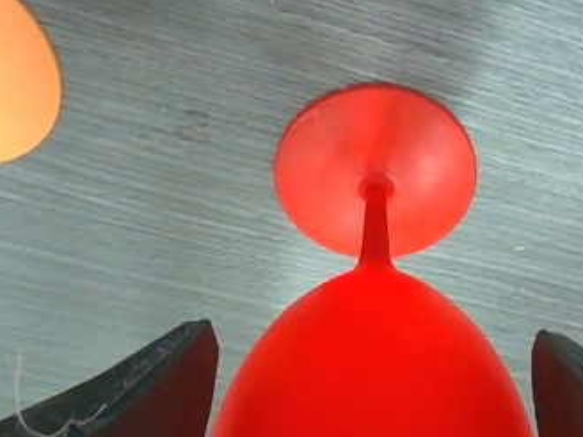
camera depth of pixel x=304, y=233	26.8 cm
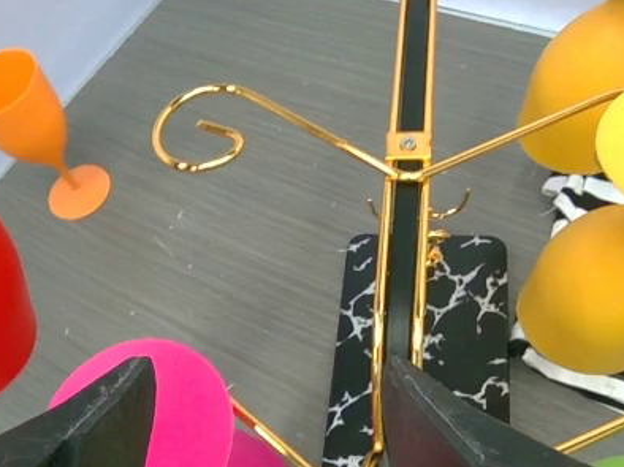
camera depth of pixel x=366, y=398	49.4 cm
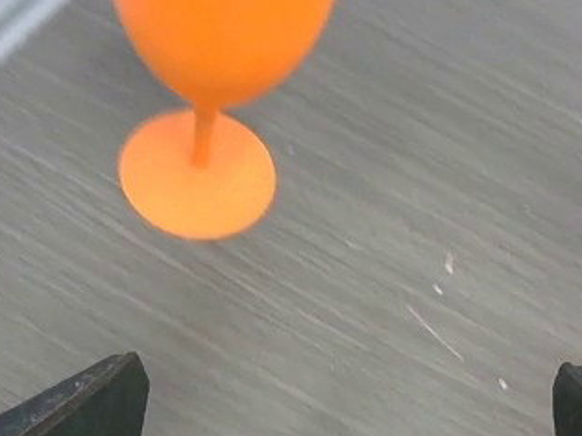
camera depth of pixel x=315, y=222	36.2 cm
